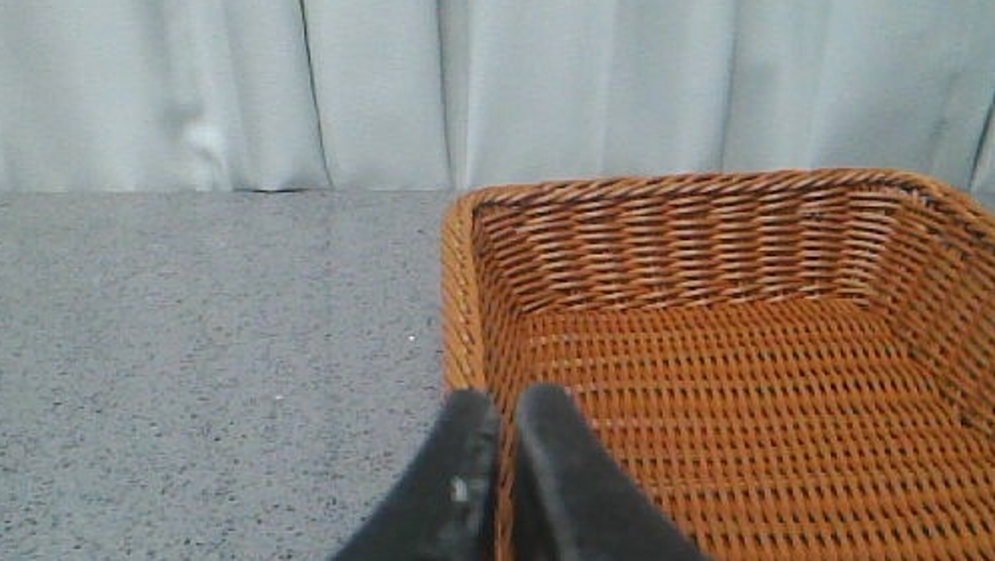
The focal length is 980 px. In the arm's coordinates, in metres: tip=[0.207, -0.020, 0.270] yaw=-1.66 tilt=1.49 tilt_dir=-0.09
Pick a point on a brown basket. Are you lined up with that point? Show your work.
Brown basket: pixel (875, 403)
Spot straight below the gripper: below the picture
Offset right in the picture ≈ 0.160 m
Offset up in the picture ≈ 0.242 m
Picture right, in the arm's axes = (cos(yaw), sin(yaw)) = (cos(-1.66), sin(-1.66)) = (-0.089, -0.996)
Picture up, in the arm's axes = (-sin(yaw), cos(yaw)) = (0.996, -0.089)
Move = offset right · picture right + offset up · picture up = 0.160 · (-0.089, -0.996) + 0.242 · (0.996, -0.089) = (0.227, -0.181) m
Goal = tip + move = (0.207, -0.020) + (0.227, -0.181) = (0.434, -0.201) m
Length of the move = √(0.227² + (-0.181)²) = 0.290 m
Lined up (within 0.02 m)? 0.290 ≥ 0.02, so no
